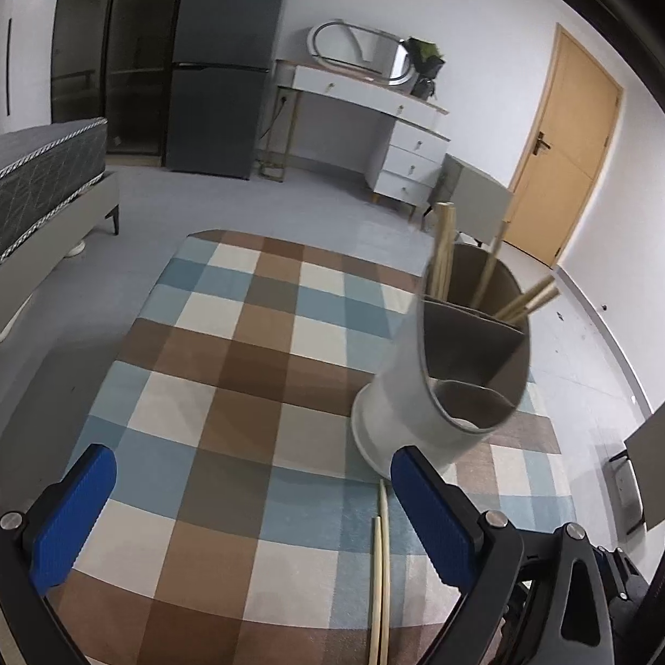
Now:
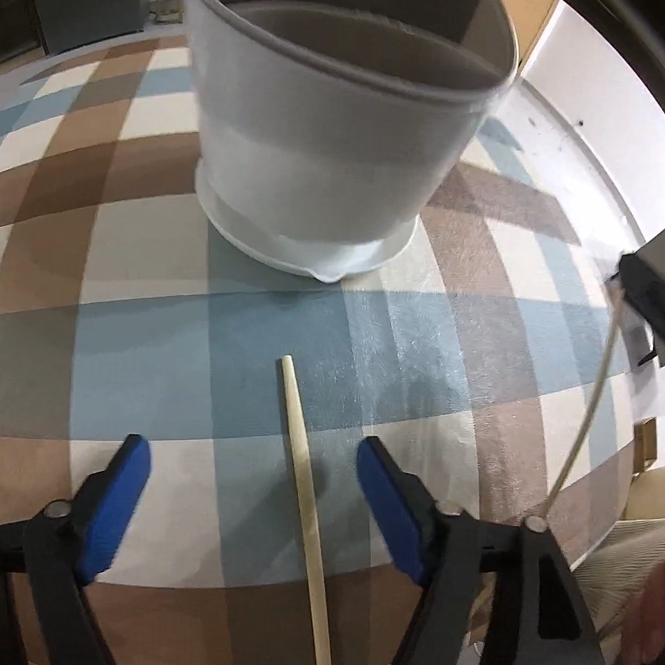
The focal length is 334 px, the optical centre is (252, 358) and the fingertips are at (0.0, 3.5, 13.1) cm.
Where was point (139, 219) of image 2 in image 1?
[308, 424]
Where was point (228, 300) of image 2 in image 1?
[353, 484]
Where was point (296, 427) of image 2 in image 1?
[377, 552]
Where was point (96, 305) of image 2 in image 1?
[279, 470]
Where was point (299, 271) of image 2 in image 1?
[390, 476]
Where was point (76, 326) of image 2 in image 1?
[269, 483]
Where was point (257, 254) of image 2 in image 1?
[374, 465]
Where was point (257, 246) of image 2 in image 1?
[375, 461]
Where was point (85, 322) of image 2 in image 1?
[274, 481]
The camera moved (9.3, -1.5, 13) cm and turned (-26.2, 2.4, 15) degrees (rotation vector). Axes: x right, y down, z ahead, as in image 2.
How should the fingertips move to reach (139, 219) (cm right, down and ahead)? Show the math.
Match in image 1: (308, 424)
Lens distortion: too large to triangulate
Depth by eye: about 15.9 cm
Right of the camera: about -6.0 cm
Down from the camera: about -7.4 cm
From the fingertips = (right, down, depth) - fingertips = (-6.0, -7.4, 15.9) - (0.0, 3.5, 13.1) = (-6.0, -10.9, 2.8) cm
If I closed now, would that point be between the fingertips? no
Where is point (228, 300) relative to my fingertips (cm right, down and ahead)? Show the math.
Match in image 1: (353, 484)
Lens distortion: too large to triangulate
Depth by eye: about 14.8 cm
Right of the camera = (x - centre x) * depth / focal length = (228 - 252) * 14.8 / 334 = -1.1 cm
Down from the camera = (y - centre y) * depth / focal length = (300 - 358) * 14.8 / 334 = -2.6 cm
From the fingertips = (right, down, depth) - fingertips = (-1.1, -2.6, 14.8) - (0.0, 3.5, 13.1) = (-1.1, -6.1, 1.7) cm
If I closed now, would that point be between the fingertips? no
